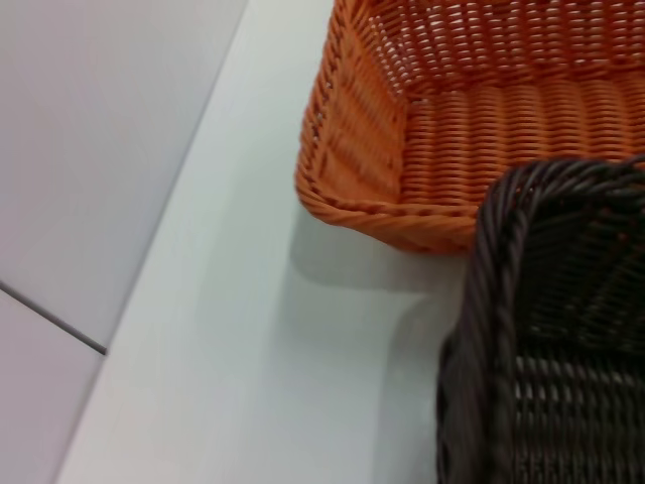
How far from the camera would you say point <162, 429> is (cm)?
38.8 centimeters
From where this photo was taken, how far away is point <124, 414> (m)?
0.404 meters
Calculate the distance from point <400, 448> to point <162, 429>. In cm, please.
15.1 centimeters
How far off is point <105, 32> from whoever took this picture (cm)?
41.1 centimeters
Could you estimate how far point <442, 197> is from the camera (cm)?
41.0 centimeters
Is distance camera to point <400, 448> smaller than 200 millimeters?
No
